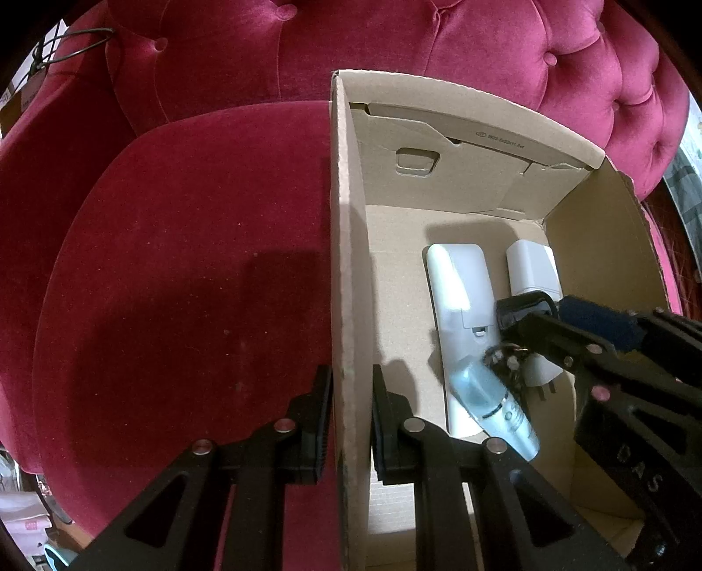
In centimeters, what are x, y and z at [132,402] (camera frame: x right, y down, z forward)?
(-16.6, 7.7, 15.0)

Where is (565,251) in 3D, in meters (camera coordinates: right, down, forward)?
(0.202, -0.048, 0.187)

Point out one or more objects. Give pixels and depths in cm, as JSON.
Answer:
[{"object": "cardboard box", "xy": [346, 263], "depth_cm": 7.0}]

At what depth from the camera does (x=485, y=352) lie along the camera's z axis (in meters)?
0.156

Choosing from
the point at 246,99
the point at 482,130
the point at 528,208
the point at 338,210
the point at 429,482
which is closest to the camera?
the point at 429,482

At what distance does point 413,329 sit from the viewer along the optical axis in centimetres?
17.8

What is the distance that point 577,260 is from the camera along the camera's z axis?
0.566ft

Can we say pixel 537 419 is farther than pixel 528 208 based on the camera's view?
No

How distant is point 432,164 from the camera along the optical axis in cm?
16.5

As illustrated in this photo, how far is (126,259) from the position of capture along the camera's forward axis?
0.621ft

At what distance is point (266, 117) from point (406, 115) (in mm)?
224

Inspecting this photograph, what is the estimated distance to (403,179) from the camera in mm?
180

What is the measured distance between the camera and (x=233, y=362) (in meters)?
0.166

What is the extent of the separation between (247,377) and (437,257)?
151 mm

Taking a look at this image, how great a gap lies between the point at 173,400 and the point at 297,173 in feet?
0.702

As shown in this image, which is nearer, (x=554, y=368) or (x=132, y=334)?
(x=554, y=368)

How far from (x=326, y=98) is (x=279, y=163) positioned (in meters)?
0.149

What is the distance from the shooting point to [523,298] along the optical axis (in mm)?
151
